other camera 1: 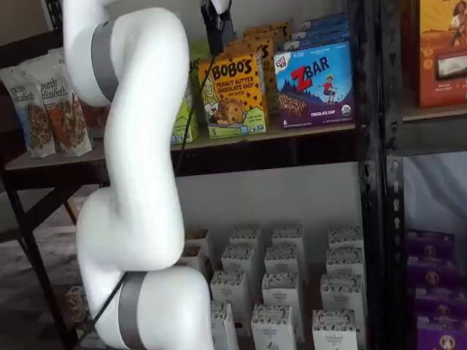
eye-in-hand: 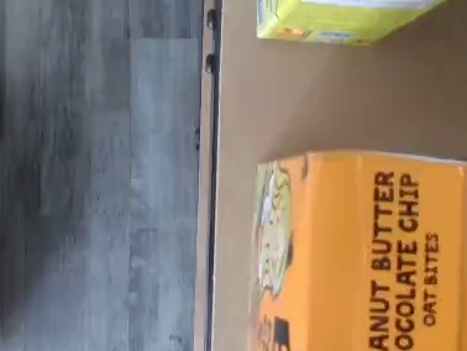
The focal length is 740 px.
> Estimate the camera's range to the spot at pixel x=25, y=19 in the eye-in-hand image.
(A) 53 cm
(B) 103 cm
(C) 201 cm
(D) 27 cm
(B)
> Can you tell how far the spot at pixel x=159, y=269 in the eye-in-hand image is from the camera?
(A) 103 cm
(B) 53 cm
(A)
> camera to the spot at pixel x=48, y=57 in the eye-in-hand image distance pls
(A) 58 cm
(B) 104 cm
(B)
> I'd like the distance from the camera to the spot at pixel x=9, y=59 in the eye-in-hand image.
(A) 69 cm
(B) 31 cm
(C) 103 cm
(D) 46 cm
(C)
